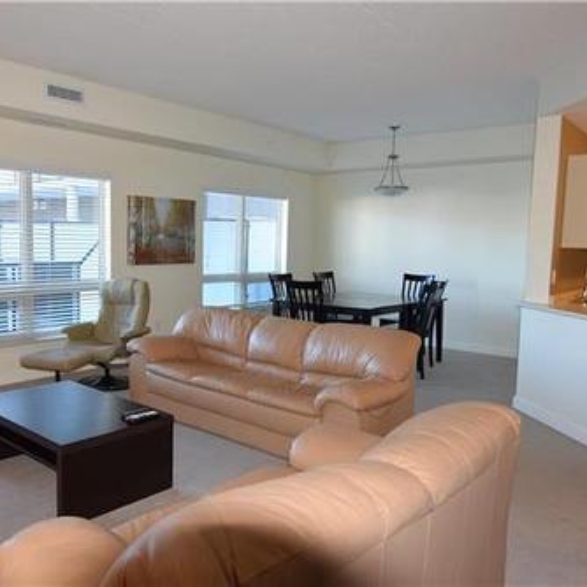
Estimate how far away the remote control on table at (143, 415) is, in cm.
298.2
